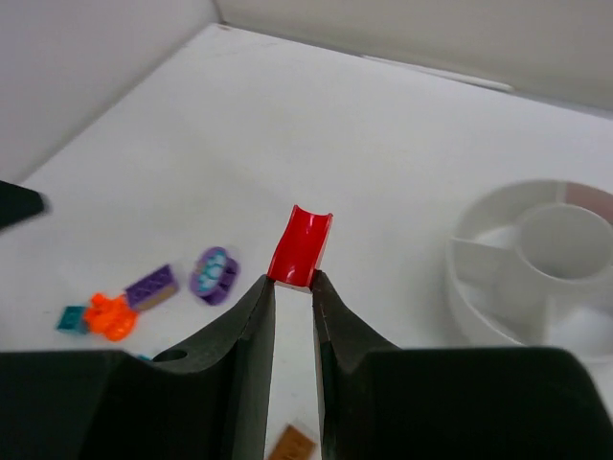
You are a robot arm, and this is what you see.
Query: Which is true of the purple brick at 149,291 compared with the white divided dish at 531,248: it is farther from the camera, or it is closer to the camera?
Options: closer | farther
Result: farther
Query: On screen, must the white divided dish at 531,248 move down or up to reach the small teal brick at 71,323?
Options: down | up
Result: down
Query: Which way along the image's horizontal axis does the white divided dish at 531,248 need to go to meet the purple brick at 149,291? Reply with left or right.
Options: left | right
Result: left
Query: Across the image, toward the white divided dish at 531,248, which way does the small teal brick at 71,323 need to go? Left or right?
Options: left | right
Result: right
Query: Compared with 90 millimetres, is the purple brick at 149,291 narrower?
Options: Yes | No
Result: Yes
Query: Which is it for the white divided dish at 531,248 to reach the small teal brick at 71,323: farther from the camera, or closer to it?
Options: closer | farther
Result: farther
